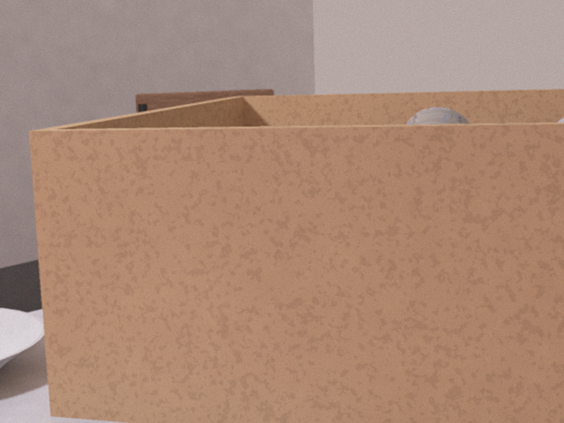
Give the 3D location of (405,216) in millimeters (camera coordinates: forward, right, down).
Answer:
(469, 63, 3)

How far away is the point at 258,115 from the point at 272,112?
1.4 cm

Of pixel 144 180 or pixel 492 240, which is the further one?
pixel 144 180

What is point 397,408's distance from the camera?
48.8cm

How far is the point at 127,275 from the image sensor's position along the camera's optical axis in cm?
51.3

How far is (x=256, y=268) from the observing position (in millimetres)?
494

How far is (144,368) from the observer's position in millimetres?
520

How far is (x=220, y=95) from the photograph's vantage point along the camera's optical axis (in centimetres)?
277.5

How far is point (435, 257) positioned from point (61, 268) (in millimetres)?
212

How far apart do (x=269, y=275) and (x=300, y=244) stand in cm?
2.5

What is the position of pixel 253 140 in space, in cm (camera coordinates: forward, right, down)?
(48.2, -1.5, -3.7)

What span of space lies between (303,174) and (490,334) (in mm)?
126

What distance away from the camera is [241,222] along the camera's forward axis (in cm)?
49.1

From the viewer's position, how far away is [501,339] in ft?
1.535

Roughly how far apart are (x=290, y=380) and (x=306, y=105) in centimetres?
41.6

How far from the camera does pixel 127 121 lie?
0.618 meters

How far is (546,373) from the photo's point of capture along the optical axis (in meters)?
0.465

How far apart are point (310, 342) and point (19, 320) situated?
10.99 inches

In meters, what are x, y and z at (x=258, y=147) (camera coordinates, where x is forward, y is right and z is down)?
(0.482, -0.012, -0.034)
